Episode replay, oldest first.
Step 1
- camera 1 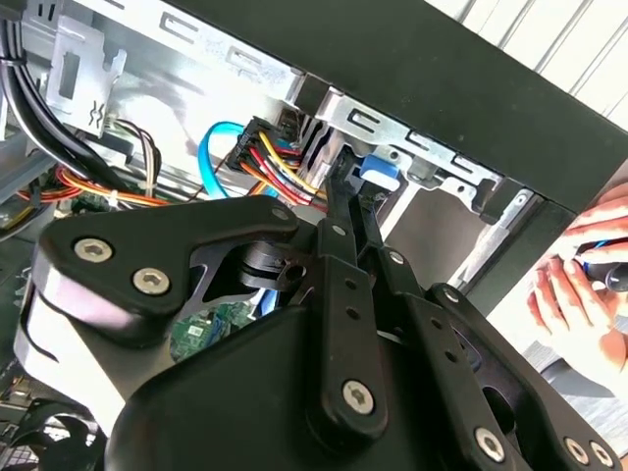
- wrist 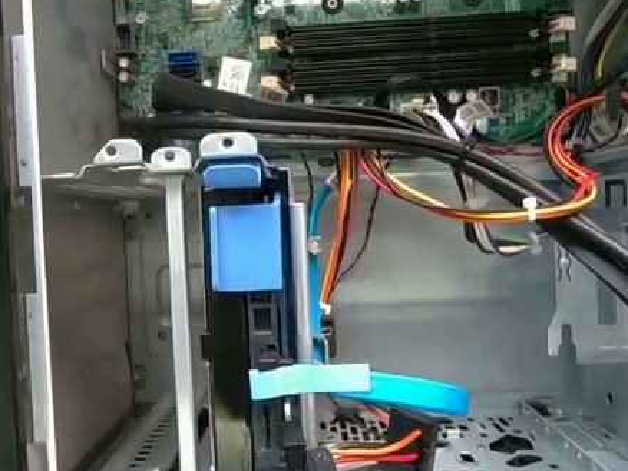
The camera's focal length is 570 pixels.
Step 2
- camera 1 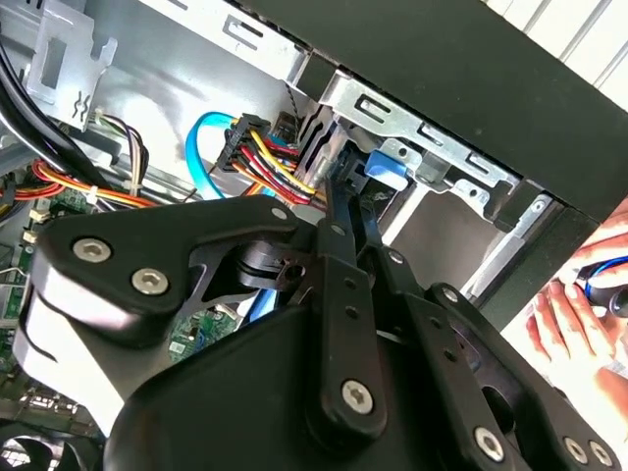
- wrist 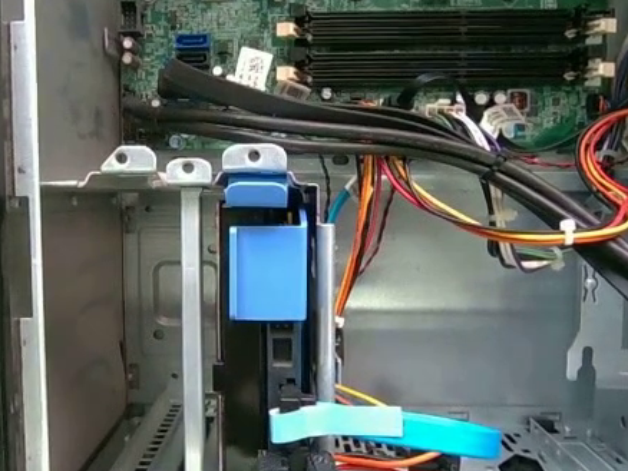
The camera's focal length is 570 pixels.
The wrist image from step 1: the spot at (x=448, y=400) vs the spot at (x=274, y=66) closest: The spot at (x=448, y=400)
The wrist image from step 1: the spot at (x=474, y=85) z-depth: 31.0 centimetres
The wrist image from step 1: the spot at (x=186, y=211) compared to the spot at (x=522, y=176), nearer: The spot at (x=186, y=211)
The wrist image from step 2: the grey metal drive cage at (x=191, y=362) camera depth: 15.8 centimetres
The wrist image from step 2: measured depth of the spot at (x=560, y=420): 32.2 centimetres
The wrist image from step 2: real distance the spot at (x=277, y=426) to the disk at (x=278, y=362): 1.9 centimetres
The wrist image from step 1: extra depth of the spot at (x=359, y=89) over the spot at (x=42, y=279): 14.5 centimetres
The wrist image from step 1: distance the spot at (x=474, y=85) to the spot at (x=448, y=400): 19.3 centimetres
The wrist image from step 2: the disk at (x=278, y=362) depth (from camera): 16.1 centimetres
